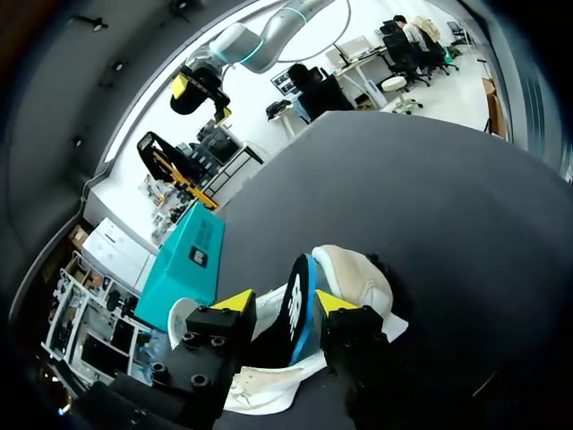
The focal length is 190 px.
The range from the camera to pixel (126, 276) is 2.05 m.
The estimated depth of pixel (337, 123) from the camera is 0.61 m.
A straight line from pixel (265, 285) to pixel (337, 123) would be 0.60 m long.
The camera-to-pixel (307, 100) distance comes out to 1.53 m.
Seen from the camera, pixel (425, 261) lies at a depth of 0.17 m.
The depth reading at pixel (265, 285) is 0.33 m.
